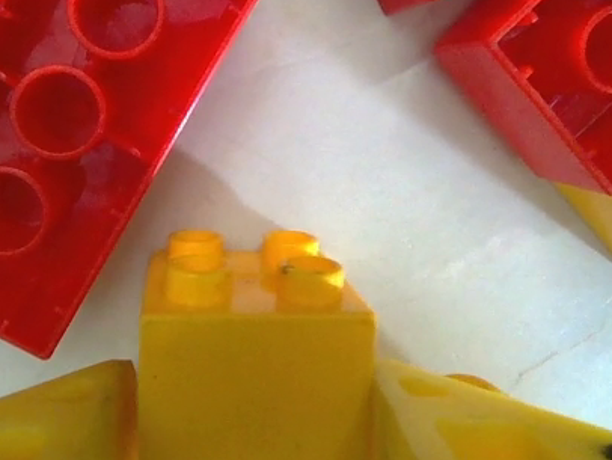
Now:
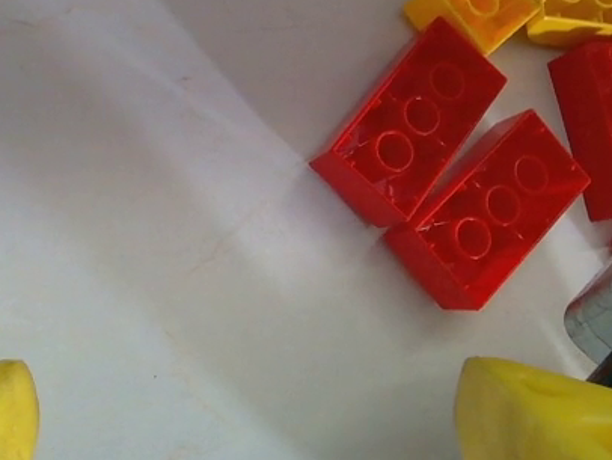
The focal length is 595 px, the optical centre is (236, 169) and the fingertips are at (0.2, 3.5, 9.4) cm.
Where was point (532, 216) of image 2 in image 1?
[147, 103]
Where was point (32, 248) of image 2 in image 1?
out of view
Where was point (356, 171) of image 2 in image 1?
out of view
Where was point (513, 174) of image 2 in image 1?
[66, 30]
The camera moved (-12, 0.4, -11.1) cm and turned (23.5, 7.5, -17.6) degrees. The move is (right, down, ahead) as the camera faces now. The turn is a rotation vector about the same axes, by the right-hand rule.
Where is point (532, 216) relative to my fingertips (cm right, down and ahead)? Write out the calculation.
Same point in image 1: (147, 103)
Lens distortion: small
With the camera's turn undone = (147, 103) rotated by (-23.5, -7.5, 17.6) degrees = (48, 312)
Parallax in x = 48 - 532 = -484 px
Pixels from centre = 48 - 236 = -188 px
Depth = (focal length * move right - pixels from centre * move ahead) / parallax = (595 * (-12) - (-188) * (-11.1)) / (-484) = (-7140 - 2086.8) / (-484) = -9226.8 / (-484) = 19.1 cm
Right of the camera = (x - centre x) * depth / focal length = (532 - 236) * 19.1 / 595 = 9.5 cm
Down from the camera = (y - centre y) * depth / focal length = (216 - 169) * 19.1 / 595 = 1.5 cm
Offset = (right, down, depth) - fingertips = (9.5, 1.5, 19.1) - (0.2, 3.5, 9.4) = (9.3, -2.0, 9.7) cm
Between the fingers? no
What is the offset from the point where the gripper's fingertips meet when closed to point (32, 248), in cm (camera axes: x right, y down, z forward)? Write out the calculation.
Same point in image 1: out of view, so can't triangulate
Estimated depth ≈ 16.8 cm
Right of the camera = (x - centre x) * depth / focal length = (32 - 236) * 16.8 / 595 = -5.8 cm
Down from the camera = (y - centre y) * depth / focal length = (248 - 169) * 16.8 / 595 = 2.2 cm
Offset = (right, down, depth) - fingertips = (-5.8, 2.2, 16.8) - (0.2, 3.5, 9.4) = (-6.0, -1.3, 7.4) cm
Between the fingers? no
